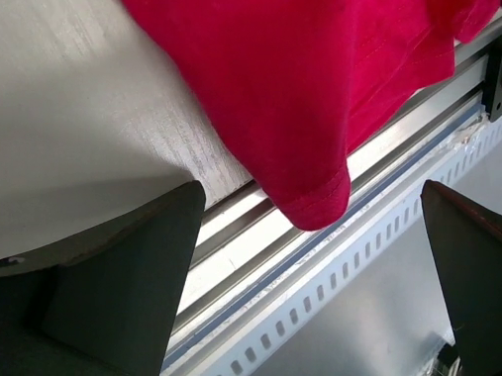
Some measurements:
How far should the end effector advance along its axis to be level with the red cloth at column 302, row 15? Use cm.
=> ~2.6 cm
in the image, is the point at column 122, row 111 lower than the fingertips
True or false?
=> false
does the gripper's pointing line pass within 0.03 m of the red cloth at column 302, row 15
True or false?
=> false
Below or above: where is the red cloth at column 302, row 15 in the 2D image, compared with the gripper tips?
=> above
